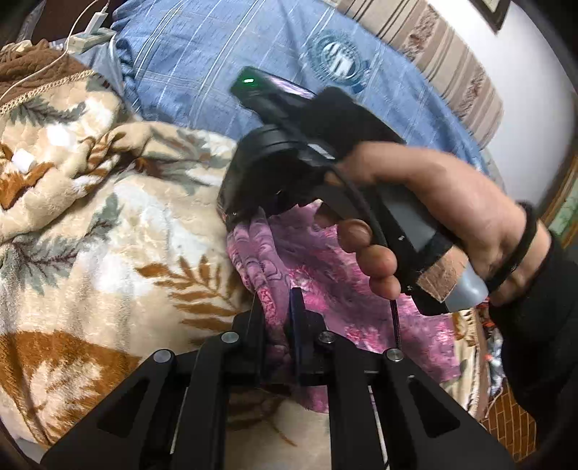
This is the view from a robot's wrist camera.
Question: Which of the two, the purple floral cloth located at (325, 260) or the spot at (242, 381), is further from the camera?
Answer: purple floral cloth located at (325, 260)

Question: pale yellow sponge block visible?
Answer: no

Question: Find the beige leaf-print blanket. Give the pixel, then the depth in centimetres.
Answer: (90, 224), 14.1 cm

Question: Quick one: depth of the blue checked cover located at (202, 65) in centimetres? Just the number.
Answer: 30.4

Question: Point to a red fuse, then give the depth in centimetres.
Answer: no red fuse in this image

